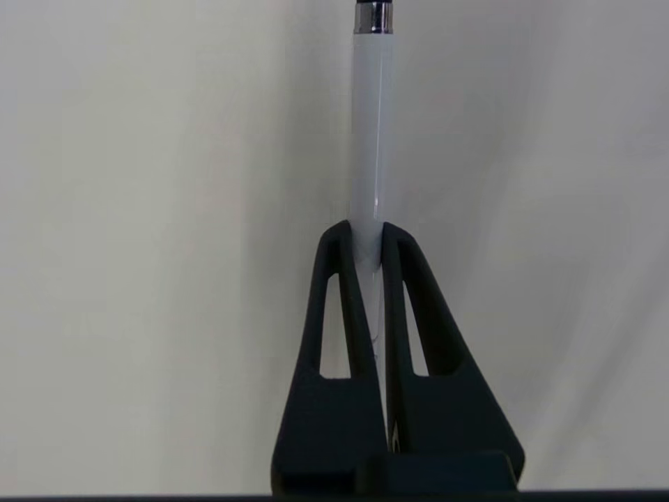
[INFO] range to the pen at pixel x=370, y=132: 4 in
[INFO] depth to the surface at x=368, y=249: 5 in
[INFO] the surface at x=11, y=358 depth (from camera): 6 in
